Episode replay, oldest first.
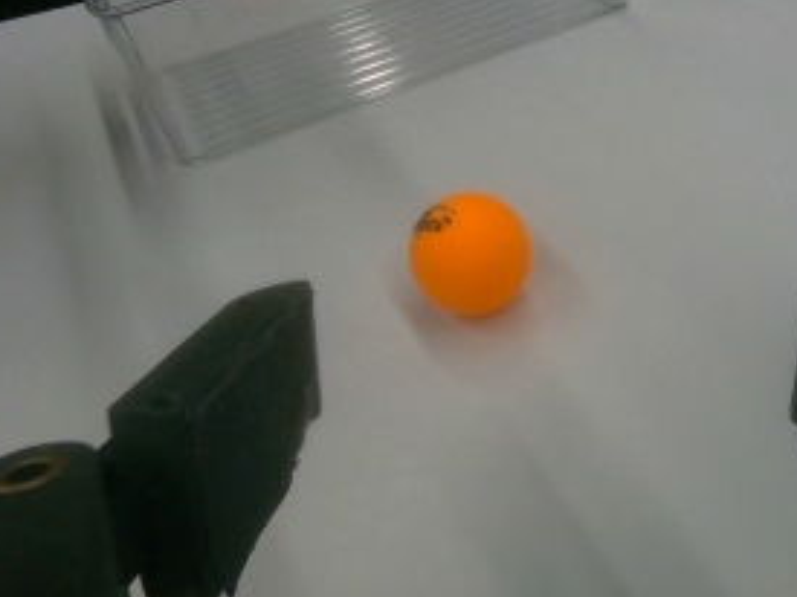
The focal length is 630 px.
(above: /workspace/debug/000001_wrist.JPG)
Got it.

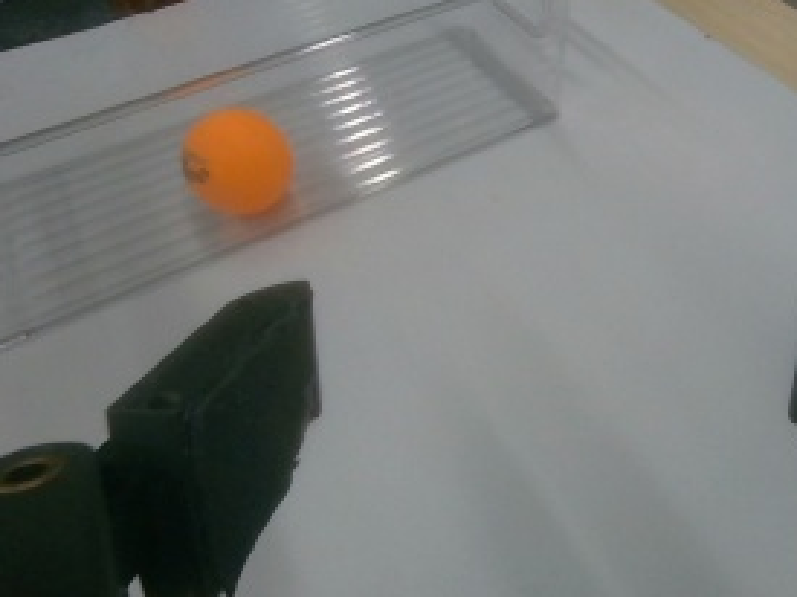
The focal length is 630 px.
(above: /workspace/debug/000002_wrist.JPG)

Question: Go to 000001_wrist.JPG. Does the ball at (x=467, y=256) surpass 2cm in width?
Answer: yes

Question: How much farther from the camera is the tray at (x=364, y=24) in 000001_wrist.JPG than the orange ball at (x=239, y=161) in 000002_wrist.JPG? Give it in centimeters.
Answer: 12.3cm

